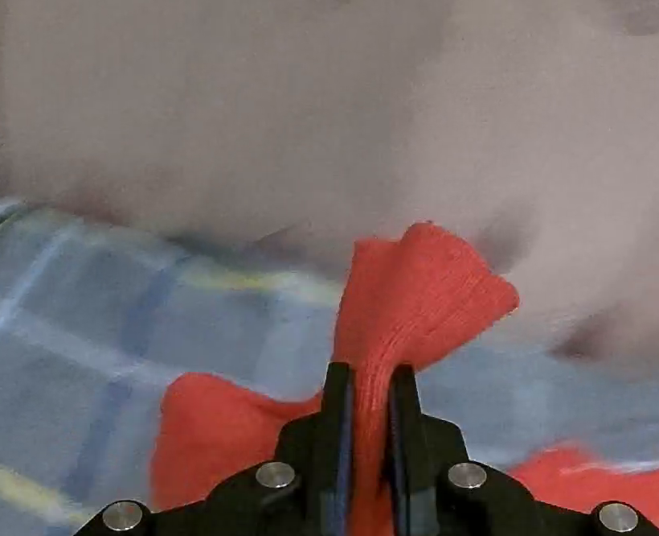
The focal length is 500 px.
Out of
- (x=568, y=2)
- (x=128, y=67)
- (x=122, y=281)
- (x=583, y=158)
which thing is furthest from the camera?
(x=122, y=281)

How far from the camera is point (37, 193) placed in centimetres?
36.6

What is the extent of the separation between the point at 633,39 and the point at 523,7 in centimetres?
8.5

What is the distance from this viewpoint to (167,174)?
13.87 inches

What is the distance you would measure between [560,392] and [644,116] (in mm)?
245

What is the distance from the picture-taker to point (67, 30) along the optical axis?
0.265m

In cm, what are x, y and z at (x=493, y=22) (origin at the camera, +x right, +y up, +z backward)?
(9.7, 14.7, -26.0)

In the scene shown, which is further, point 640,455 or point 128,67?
point 640,455

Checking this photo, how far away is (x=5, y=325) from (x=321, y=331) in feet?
0.773

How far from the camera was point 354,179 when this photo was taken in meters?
0.347

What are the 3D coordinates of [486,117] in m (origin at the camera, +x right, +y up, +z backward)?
(0.104, 0.100, -0.306)

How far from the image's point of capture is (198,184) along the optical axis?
0.359 metres

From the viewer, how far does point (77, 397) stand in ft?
0.915

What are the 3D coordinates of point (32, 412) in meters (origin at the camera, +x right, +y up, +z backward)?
(-0.185, -0.090, -0.258)

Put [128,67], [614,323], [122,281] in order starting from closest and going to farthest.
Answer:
1. [128,67]
2. [122,281]
3. [614,323]

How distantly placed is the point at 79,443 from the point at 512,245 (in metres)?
0.345

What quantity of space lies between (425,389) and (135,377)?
212mm

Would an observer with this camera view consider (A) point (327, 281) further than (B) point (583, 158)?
Yes

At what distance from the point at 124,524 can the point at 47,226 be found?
38.0cm

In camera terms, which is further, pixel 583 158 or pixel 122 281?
pixel 122 281

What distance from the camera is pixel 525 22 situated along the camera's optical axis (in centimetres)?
25.8

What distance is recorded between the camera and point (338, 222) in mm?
374

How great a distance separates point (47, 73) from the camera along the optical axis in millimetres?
287
